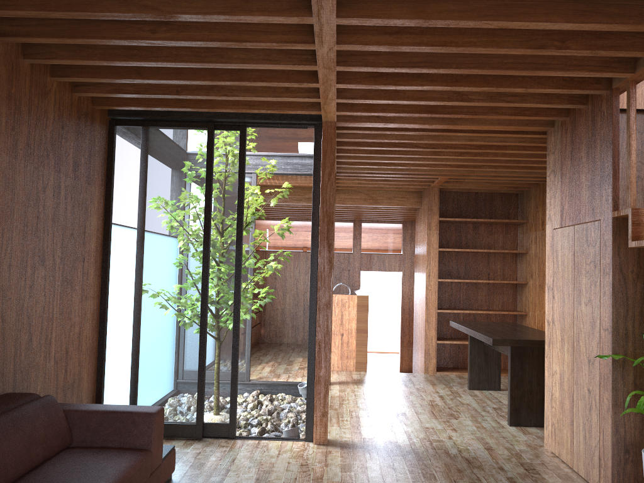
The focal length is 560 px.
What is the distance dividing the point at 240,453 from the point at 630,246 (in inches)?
105

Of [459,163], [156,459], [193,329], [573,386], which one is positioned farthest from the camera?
[459,163]

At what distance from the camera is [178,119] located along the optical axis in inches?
160

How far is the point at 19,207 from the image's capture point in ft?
9.68

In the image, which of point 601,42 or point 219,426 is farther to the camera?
point 219,426

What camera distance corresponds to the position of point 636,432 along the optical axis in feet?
10.0

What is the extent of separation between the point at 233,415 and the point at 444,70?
8.91 ft

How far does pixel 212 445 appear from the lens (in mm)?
3826

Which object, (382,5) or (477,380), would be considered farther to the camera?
(477,380)

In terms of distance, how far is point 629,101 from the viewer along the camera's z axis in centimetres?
303

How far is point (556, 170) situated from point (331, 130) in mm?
1622

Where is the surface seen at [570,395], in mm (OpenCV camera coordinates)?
(1546, 974, 3607)

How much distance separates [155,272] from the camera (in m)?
4.02

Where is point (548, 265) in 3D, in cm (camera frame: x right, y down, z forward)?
(157, 15, 404)

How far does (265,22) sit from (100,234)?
7.33 feet

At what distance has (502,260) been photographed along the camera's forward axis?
726 centimetres

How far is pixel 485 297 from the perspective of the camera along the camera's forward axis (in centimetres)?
724

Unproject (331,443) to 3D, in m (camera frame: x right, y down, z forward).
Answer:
(0.00, 1.41, 3.94)

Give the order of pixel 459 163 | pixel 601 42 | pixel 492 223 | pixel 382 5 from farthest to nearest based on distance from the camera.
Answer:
1. pixel 492 223
2. pixel 459 163
3. pixel 601 42
4. pixel 382 5

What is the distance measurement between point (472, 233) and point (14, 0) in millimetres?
5916

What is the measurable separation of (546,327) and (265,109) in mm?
2532

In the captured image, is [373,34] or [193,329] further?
[193,329]

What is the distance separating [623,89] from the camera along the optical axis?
10.4 feet
